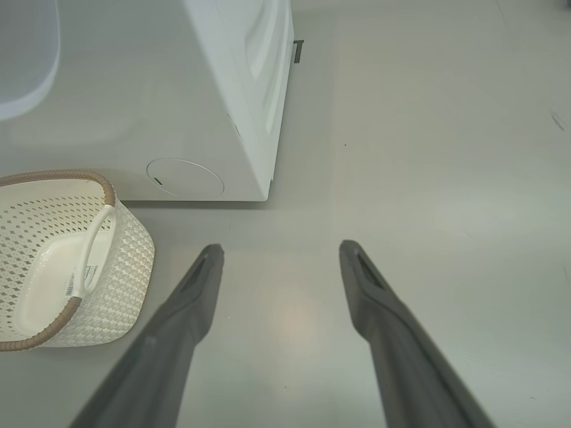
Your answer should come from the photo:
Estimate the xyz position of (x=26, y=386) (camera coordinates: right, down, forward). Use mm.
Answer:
(-379, 254, 403)

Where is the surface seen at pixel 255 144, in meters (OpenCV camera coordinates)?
(-0.037, -0.087, 0.361)

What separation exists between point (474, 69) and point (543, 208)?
284 mm

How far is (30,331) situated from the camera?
434 mm

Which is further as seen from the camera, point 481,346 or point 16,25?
point 481,346

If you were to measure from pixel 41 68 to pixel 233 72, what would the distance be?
187 millimetres

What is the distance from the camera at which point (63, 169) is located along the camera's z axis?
407mm

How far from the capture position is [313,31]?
640 mm

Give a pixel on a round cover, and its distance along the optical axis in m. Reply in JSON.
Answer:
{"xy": [184, 177], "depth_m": 0.394}

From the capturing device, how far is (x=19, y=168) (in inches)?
16.41

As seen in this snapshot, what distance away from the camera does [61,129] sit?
32.7cm

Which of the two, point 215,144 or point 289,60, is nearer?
point 215,144

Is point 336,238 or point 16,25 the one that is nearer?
point 16,25

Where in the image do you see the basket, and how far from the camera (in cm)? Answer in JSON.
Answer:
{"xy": [121, 261], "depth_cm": 35.6}

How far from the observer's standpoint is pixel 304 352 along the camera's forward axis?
352mm

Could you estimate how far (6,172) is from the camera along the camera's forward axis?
0.43 meters

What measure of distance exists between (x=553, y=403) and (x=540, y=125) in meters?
0.39

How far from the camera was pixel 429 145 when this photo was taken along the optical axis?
458mm

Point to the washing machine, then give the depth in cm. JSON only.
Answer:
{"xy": [170, 90], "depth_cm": 26.1}

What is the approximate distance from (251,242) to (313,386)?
0.20 meters
